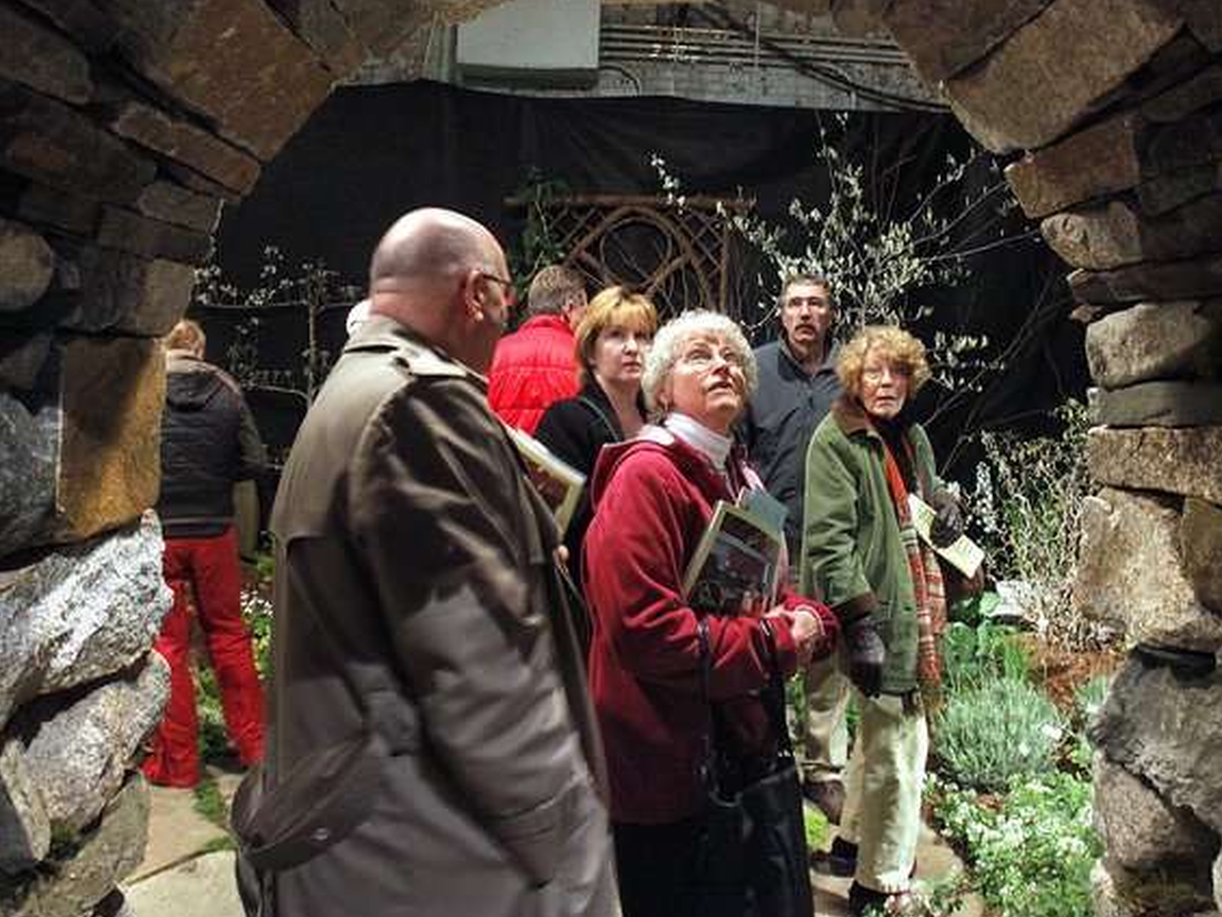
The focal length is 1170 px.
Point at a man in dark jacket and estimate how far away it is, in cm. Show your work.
Position in the image: (783, 473)
Edges: (787, 278), (826, 816)
Size in the image = √((826 − 787)² + (816 − 278)²) = 539 px
True size ≈ 186.2 cm
Depth = focal length × true size / size in the image = 1170 × 186.2 / 539 = 404.2 cm
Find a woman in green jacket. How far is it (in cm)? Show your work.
Position in the image: (880, 599)
Edges: (876, 326), (885, 911)
Size in the image = √((885 − 876)² + (911 − 326)²) = 585 px
True size ≈ 166.4 cm
Depth = focal length × true size / size in the image = 1170 × 166.4 / 585 = 332.8 cm
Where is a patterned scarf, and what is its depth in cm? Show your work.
Position in the image: (921, 586)
Edges: (872, 419), (937, 696)
Size in the image = √((937 − 872)² + (696 − 419)²) = 285 px
True size ≈ 83.9 cm
Depth = focal length × true size / size in the image = 1170 × 83.9 / 285 = 344.4 cm
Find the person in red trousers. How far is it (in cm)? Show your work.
Position in the image: (202, 558)
Edges: (193, 324), (198, 779)
Size in the image = √((198 − 193)² + (779 − 324)²) = 455 px
True size ≈ 160.6 cm
Depth = focal length × true size / size in the image = 1170 × 160.6 / 455 = 413.0 cm
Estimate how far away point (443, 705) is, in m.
1.83
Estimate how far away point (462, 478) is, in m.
1.89
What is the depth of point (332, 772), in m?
1.84
